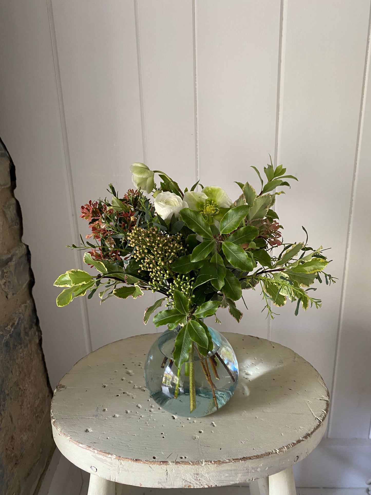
Q: For a two-finger grasp, how wide is the round glass vase at (192, 376)? Measure in cm. Digits only.
A: 11.2
Q: How long do you think the green berry cluster at (155, 254) is? Measure in cm. Digits only.
A: 7.8
Q: Along its longest axis, how long is the round stool top? Measure in cm. Digits only.
A: 32.3
Q: Can you measure the green berry cluster at (155, 254) to the round stool top at (181, 444)? Measure in cm. Digits only.
A: 21.8
Q: Please report the distance between the lens and the round glass vase at (192, 376). Measure in cm. Digits only.
A: 58.5
